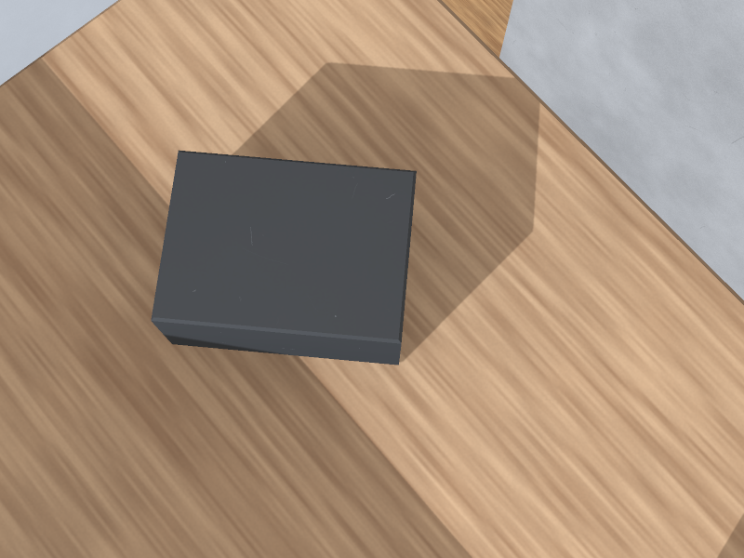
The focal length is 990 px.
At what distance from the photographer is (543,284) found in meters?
0.284

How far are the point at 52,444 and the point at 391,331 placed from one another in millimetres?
100

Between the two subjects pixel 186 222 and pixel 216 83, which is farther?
pixel 216 83

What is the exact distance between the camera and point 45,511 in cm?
26.7

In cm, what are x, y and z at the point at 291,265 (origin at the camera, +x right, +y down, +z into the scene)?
(-2.1, -0.3, 25.5)

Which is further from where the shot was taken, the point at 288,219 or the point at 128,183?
the point at 128,183

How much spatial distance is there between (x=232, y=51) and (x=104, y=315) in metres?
0.090

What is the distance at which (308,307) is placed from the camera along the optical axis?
252 millimetres

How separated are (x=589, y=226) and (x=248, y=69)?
0.370ft

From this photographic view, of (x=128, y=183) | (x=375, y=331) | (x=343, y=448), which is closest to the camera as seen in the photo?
(x=375, y=331)

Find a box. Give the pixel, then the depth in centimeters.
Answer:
(285,257), 25.6 centimeters

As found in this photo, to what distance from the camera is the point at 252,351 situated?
27.7 centimetres

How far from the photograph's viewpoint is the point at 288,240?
0.257m

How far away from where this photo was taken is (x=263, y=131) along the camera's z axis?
0.977ft

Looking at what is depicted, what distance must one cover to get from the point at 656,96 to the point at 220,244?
1.166 feet

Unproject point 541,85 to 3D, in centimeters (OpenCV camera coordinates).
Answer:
(10.9, -12.5, 64.1)

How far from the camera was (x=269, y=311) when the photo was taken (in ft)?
0.827

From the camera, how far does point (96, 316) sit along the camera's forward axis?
282mm
